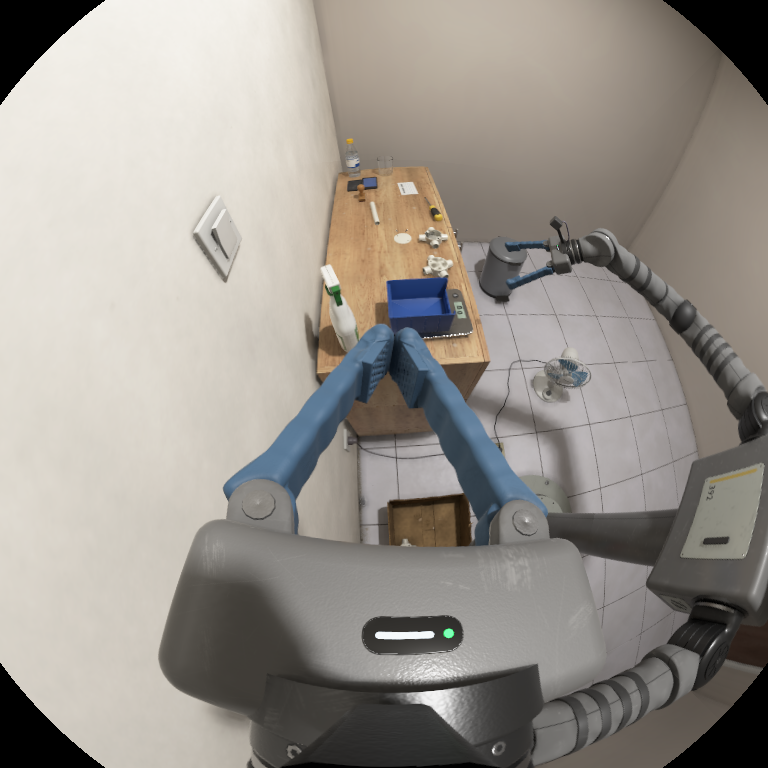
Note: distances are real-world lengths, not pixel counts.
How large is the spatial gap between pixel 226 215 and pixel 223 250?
50 mm

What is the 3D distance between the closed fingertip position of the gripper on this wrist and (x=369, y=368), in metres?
0.04

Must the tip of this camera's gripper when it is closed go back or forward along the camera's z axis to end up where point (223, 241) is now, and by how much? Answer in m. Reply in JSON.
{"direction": "forward", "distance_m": 0.125}

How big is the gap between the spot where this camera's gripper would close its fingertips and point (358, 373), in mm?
47

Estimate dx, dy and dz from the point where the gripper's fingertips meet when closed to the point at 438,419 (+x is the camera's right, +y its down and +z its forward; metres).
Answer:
(0.020, 0.038, -0.048)

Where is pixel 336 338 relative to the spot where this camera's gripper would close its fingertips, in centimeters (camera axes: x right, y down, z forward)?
(-14.1, -10.9, 63.0)

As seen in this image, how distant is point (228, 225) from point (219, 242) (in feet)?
0.12

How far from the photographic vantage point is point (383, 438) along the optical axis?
4.891 ft

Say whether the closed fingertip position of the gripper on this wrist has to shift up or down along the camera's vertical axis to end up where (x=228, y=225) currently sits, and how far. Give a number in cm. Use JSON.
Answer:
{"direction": "up", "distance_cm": 19.2}

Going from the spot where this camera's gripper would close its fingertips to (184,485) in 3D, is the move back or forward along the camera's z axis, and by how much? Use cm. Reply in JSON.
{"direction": "forward", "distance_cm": 5.7}

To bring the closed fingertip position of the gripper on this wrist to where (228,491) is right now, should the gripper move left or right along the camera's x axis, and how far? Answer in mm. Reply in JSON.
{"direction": "left", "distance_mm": 50}

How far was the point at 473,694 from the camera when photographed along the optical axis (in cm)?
2.2

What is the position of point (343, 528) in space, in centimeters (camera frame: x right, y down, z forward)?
(-14.9, 53.3, 95.6)

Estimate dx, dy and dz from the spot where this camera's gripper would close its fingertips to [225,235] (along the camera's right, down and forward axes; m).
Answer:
(-0.214, -0.175, 0.127)

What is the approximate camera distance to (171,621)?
30mm

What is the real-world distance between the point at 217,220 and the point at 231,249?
0.05 metres

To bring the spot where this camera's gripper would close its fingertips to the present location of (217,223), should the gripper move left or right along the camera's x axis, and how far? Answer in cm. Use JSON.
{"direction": "left", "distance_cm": 21.1}

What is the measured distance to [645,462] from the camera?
50.39 inches

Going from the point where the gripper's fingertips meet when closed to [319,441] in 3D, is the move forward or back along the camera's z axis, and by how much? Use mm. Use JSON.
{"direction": "back", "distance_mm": 70}

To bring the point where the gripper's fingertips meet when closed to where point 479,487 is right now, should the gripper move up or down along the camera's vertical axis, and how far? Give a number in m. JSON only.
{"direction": "down", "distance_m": 0.059}
